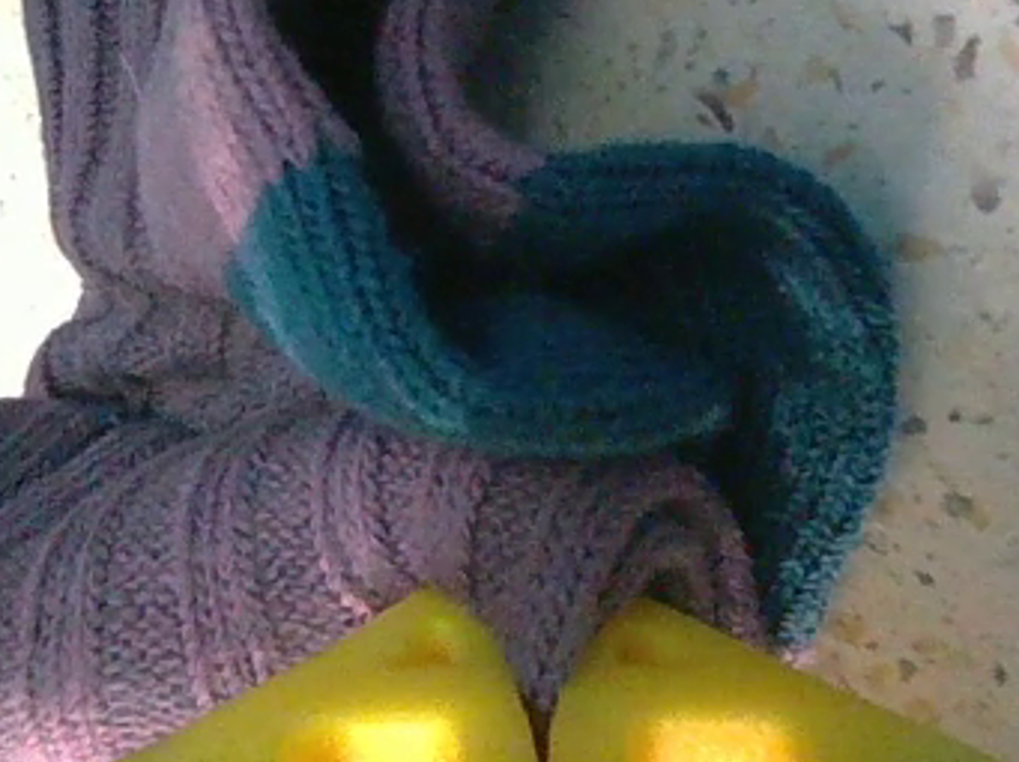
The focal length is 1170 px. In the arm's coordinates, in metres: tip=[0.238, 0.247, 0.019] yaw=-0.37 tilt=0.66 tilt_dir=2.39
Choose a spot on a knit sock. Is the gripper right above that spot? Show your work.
Knit sock: at (106, 569)
Going straight down, the gripper lands at: (646, 576)
Offset right in the image ~ -0.028 m
Offset up in the image ~ 0.008 m
Image right, in the arm's axes = (cos(yaw), sin(yaw)) = (cos(-0.37), sin(-0.37)) = (0.932, -0.362)
Image up, in the arm's axes = (-sin(yaw), cos(yaw)) = (0.362, 0.932)
Move = offset right * image right + offset up * image up = -0.028 * (0.932, -0.362) + 0.008 * (0.362, 0.932) = (-0.023, 0.018) m
Target = tip + move = (0.238, 0.247) + (-0.023, 0.018) = (0.215, 0.265) m
Length of the move = sqrt((-0.023)**2 + 0.018**2) = 0.029 m
Lined up (within 0.02 m)? 0.029 >= 0.02, so no
